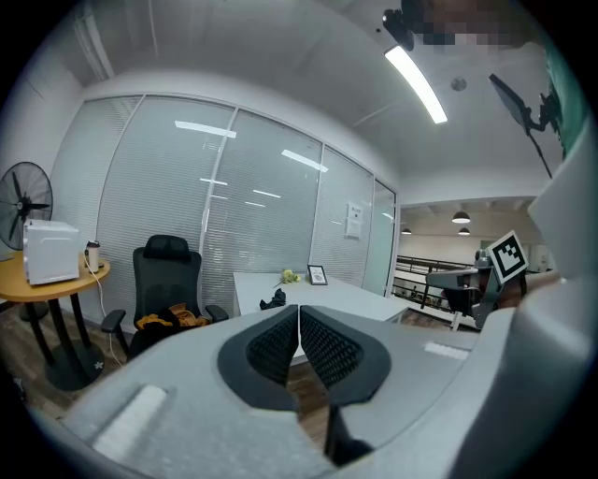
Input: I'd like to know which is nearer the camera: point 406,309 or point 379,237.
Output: Point 406,309
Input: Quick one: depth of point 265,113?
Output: Approx. 125cm
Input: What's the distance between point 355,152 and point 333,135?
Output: Approx. 50cm
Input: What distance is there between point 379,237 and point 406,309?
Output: Approx. 189cm
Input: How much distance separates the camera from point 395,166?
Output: Approx. 273cm
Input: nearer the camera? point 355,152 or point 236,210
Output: Point 236,210
